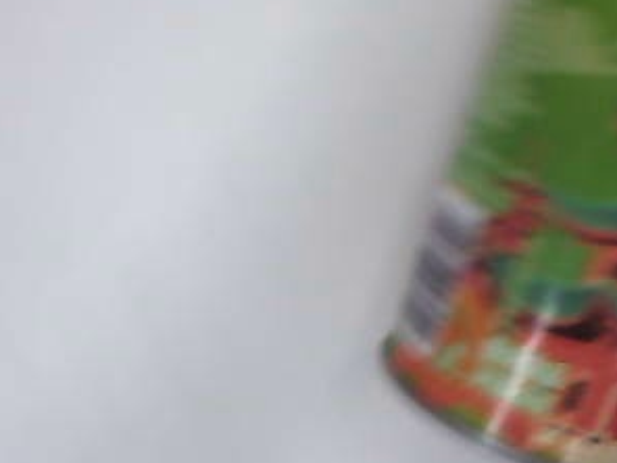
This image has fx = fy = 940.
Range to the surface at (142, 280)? Close to 273 millimetres.
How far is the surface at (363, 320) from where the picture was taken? The camera is 257 millimetres from the surface at (363, 320).
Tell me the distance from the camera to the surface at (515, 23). It's roughly 180 millimetres from the lens.
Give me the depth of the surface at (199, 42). About 252 millimetres.
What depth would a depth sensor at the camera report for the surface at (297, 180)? It's roughly 253 millimetres from the lens.
